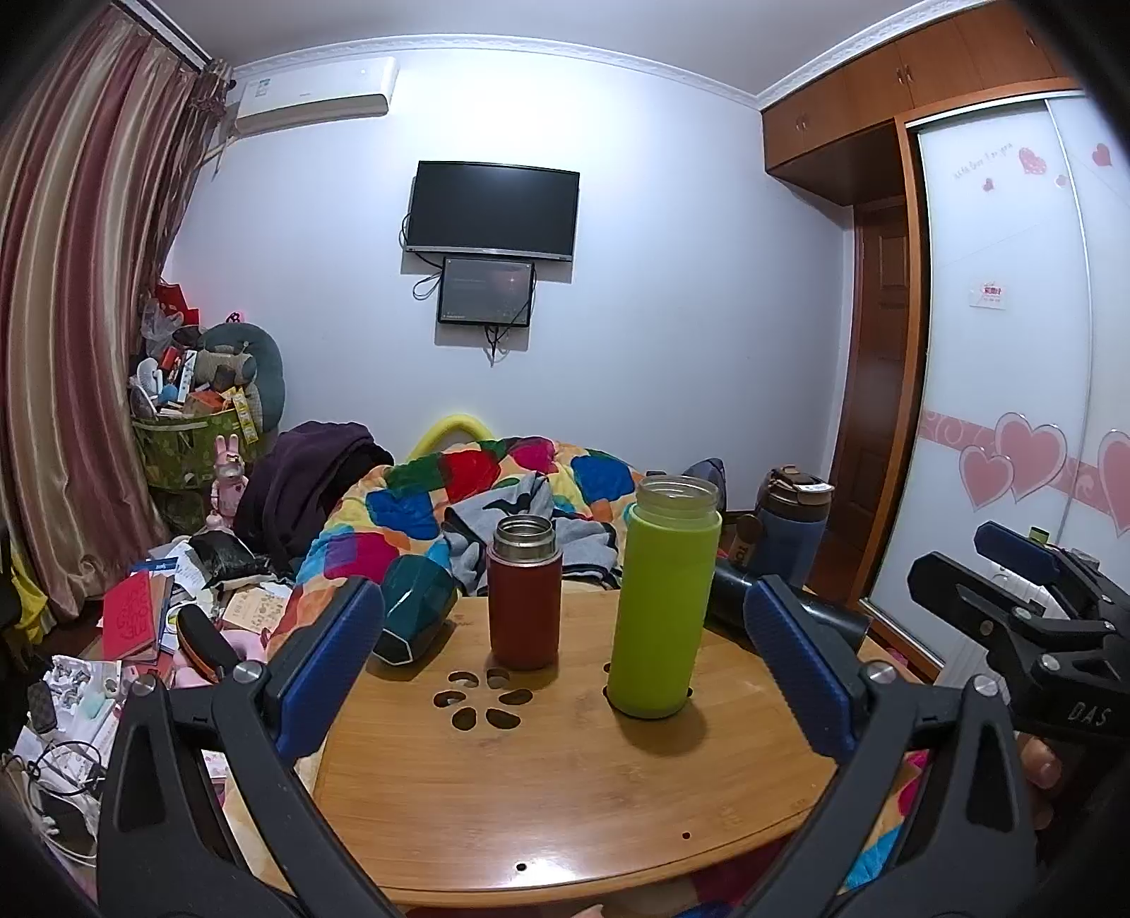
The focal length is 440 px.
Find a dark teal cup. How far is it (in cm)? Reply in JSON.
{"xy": [414, 618], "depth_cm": 32.6}
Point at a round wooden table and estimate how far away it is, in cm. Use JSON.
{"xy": [536, 790], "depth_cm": 21.7}
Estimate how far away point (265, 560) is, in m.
0.715
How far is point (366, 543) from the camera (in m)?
0.726
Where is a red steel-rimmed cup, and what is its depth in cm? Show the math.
Pixel: (525, 592)
Opposite edges: (488, 593), (561, 593)
Apparent size = 561 - 488 = 73 px
Real size: about 5.7 cm
Depth = focal length * real size / apparent size = 440 * 5.7 / 73 = 34.4 cm
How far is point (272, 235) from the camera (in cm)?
151.0
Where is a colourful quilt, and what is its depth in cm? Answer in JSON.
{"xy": [491, 479], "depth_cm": 97.0}
